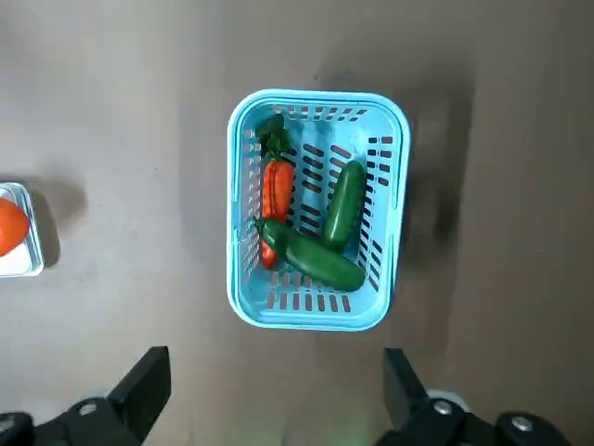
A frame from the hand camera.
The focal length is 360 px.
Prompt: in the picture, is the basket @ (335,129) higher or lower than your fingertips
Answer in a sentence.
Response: In the picture, the basket @ (335,129) appears higher than the fingertips.

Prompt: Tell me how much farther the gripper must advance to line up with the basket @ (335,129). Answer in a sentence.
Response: Looking down the gripper's axis, the fingertips are behind the basket @ (335,129) by 39.8 cm.

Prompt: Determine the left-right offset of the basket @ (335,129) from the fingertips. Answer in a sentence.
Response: With respect to the gripper tips, the lateral displacement of the basket @ (335,129) is 6.2 cm to the right.

